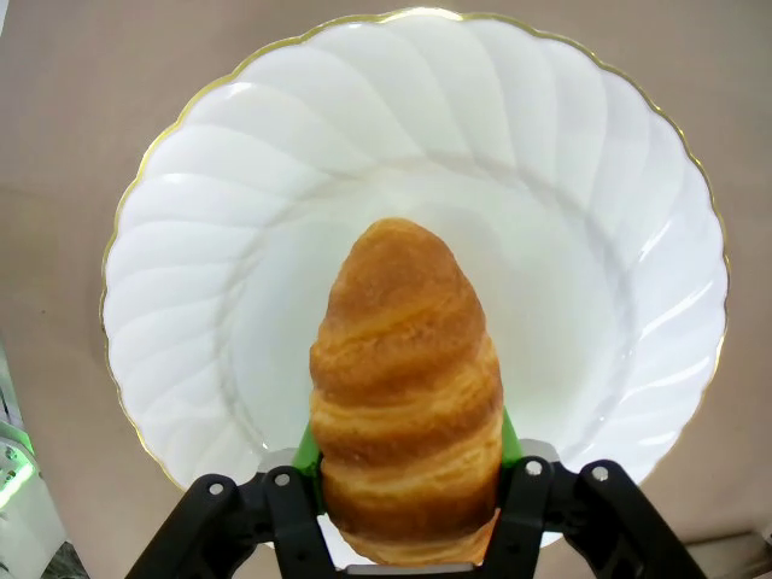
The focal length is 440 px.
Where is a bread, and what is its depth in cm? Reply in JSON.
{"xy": [405, 397], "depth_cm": 10.4}
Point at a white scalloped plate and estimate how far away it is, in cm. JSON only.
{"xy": [478, 127], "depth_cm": 10.6}
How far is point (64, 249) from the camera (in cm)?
12.8
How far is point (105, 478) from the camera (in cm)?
17.9
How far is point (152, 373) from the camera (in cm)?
13.5
